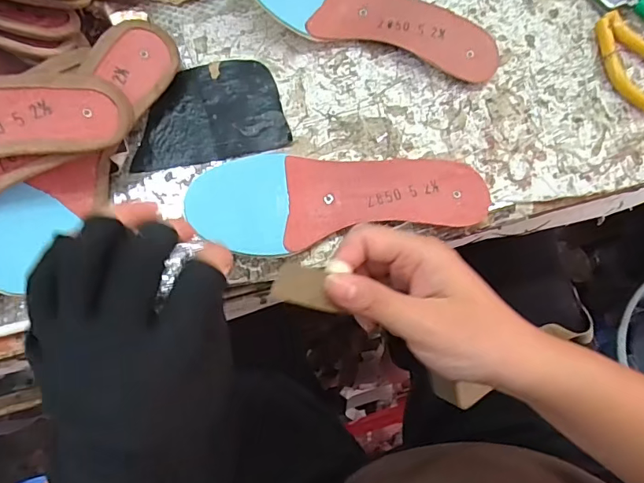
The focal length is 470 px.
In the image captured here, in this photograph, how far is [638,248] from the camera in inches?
41.61

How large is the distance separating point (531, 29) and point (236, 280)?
0.305 metres

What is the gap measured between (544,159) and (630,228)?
0.850 m

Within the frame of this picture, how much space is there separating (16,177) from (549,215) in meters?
0.410

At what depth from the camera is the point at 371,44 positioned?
1.198ft

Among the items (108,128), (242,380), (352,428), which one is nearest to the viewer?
(108,128)

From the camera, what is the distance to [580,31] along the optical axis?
373mm

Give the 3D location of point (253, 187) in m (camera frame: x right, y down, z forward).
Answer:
(-0.046, -0.036, 0.312)

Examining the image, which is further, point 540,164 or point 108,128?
point 540,164

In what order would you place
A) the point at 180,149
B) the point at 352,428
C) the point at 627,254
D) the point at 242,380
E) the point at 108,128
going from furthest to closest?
the point at 627,254 → the point at 352,428 → the point at 242,380 → the point at 180,149 → the point at 108,128

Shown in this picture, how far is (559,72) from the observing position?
1.194ft

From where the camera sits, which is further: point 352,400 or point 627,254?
point 627,254

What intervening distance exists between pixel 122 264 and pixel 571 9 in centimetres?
39.4

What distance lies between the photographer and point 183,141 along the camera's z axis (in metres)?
0.341

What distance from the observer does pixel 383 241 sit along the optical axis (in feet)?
0.861

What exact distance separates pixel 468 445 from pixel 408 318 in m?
0.237

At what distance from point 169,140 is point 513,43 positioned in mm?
279

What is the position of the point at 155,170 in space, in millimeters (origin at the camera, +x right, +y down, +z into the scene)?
(-120, -52, 337)

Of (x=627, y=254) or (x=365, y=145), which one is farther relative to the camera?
(x=627, y=254)

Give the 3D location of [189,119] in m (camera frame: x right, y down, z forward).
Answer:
(-0.098, -0.090, 0.345)

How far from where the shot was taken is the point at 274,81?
13.97 inches

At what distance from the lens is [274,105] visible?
0.350 m

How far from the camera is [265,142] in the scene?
340mm
